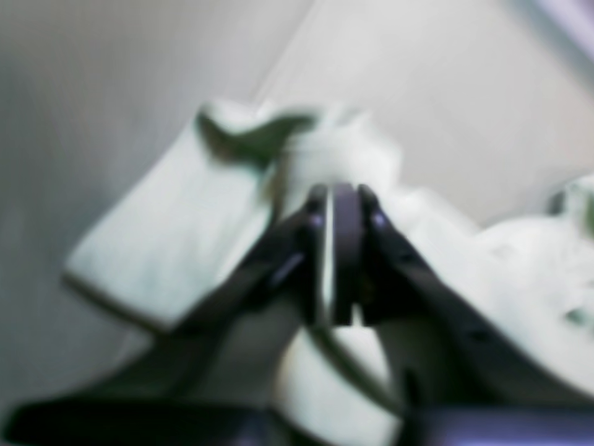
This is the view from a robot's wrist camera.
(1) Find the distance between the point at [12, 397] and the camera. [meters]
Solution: Its depth is about 0.145 m.
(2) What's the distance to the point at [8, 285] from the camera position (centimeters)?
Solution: Somewhere near 15.3 cm.
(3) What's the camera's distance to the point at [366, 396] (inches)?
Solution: Roughly 6.9 in from the viewpoint.
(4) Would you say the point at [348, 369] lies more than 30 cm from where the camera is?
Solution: no
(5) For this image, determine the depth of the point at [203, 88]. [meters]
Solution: Estimated at 0.200 m.
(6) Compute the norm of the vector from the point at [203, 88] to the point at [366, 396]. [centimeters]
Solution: They're about 19.4 cm apart.
